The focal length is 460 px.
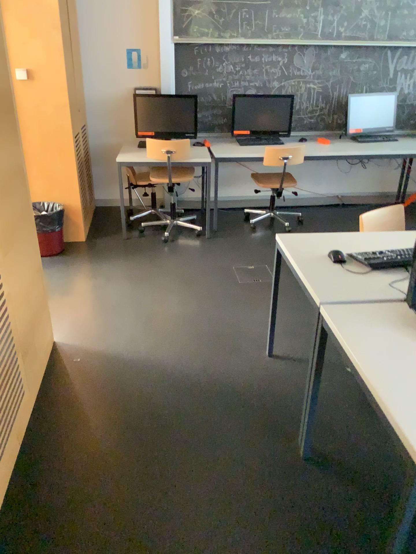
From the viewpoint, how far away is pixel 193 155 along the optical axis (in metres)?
4.00

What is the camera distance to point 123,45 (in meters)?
4.46

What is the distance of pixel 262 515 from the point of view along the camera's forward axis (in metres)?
1.70

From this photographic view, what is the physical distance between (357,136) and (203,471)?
3.86m

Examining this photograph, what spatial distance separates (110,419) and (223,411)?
53cm

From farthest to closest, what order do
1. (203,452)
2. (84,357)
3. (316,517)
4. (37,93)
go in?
1. (37,93)
2. (84,357)
3. (203,452)
4. (316,517)

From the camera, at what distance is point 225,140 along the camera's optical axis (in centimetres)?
446

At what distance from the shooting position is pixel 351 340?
4.76 feet

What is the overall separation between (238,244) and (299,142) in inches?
47.6

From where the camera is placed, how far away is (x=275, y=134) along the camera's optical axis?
179 inches

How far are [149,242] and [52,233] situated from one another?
0.84 m

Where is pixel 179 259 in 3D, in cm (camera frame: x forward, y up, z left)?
(380, 9, 23)

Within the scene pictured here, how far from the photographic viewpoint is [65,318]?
292 centimetres

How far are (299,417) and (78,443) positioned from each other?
0.99 meters

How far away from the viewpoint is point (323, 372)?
8.10ft

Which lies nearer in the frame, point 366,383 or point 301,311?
point 366,383

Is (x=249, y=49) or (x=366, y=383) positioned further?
(x=249, y=49)

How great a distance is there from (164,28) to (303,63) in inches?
56.2

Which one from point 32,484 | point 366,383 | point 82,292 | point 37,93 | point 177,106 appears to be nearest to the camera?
point 366,383

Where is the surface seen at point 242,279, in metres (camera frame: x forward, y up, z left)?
(3.50, -0.06, -0.27)

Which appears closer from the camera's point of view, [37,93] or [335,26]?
[37,93]

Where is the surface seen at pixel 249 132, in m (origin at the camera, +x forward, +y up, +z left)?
(4.55, 1.38, -0.42)

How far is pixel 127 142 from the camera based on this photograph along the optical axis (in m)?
4.93
